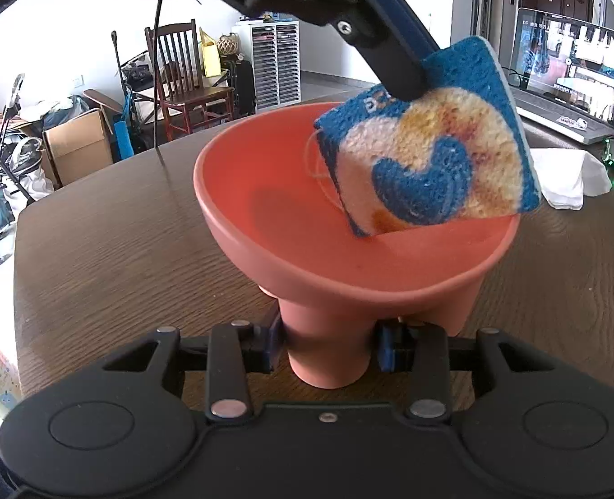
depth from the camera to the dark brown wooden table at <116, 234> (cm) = 24
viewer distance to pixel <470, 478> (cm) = 4
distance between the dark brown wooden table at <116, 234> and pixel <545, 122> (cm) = 61
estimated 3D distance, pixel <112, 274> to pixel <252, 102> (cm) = 282
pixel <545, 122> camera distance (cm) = 43
